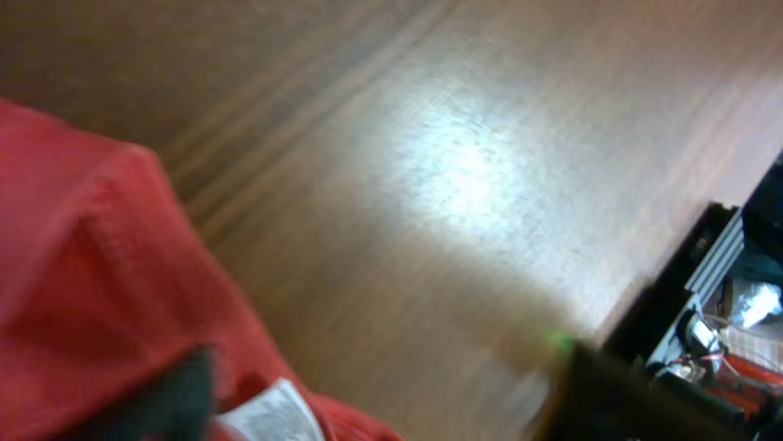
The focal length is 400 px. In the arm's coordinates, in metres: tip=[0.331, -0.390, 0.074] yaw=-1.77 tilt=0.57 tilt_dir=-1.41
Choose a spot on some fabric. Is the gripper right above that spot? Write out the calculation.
Fabric: at (120, 298)
Spot straight below the gripper: (288, 257)
Error right in the image ≈ -0.058 m
Error up in the image ≈ -0.001 m
Image right, in the arm's axes = (cos(yaw), sin(yaw)) = (cos(-1.77), sin(-1.77)) = (-0.198, -0.980)
Image up, in the arm's axes = (-sin(yaw), cos(yaw)) = (0.980, -0.198)
Move = error right × image right + error up × image up = -0.058 × (-0.198, -0.980) + (-0.001) × (0.980, -0.198) = (0.011, 0.057) m
Goal = tip + move = (0.331, -0.390) + (0.011, 0.057) = (0.342, -0.333) m
Distance to move = √(0.011² + 0.057²) = 0.058 m
Lined up (within 0.02 m)? 0.058 ≥ 0.02, so no
